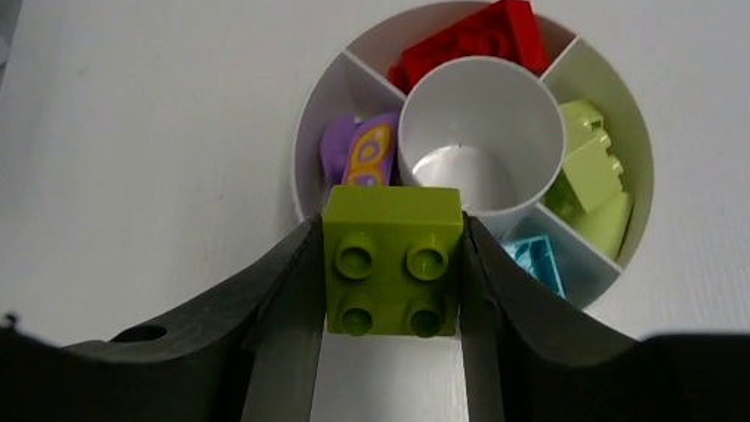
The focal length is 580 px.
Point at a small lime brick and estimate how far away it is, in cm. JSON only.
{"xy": [391, 237], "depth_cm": 12.8}
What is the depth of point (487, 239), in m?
0.128
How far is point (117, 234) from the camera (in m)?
0.316
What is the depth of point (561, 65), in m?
0.255
